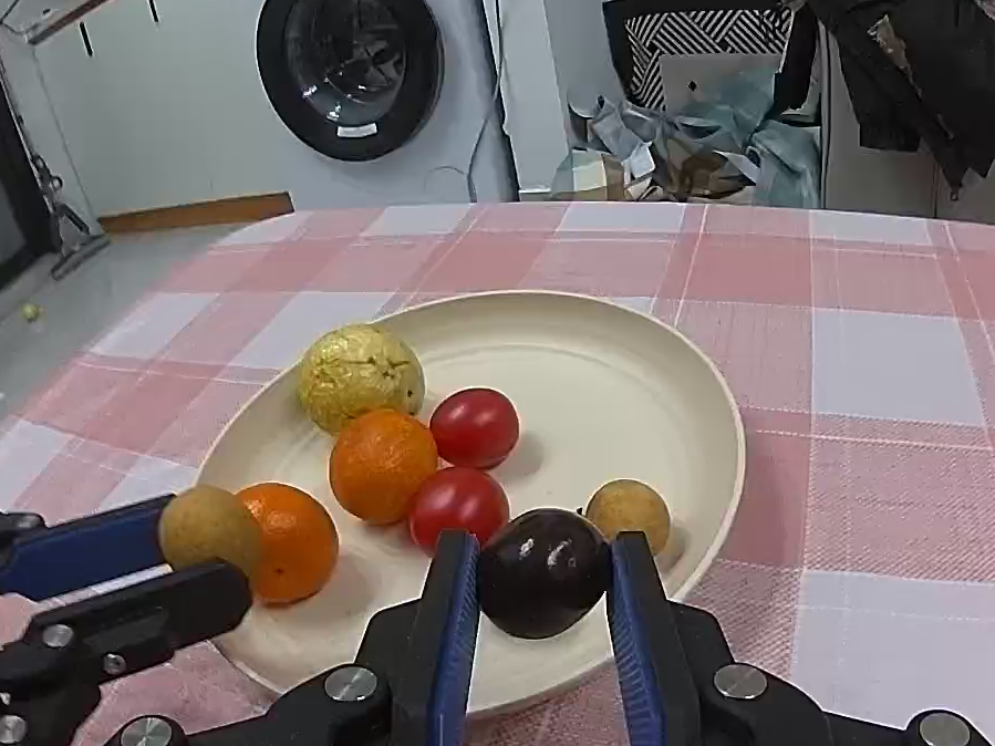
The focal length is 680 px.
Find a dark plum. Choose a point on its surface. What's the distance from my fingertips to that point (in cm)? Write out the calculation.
Where the fingertips would meet: pixel (544, 573), depth ~ 12.9 cm
Dark plum: pixel (545, 584), depth ~ 12.5 cm
Ahead = object depth - fingertip depth = 12.5 - 12.9 = -0.4 cm
Right of the fingertips ~ 0.0 cm
Down from the fingertips ~ 0.1 cm
Straight-line distance = sqrt(ahead**2 + right**2 + down**2) = sqrt((-0.4)**2 + 0.0**2 + 0.1**2) = 0.4 cm
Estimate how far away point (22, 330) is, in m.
2.01
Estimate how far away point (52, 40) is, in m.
2.01
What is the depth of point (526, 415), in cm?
29.7
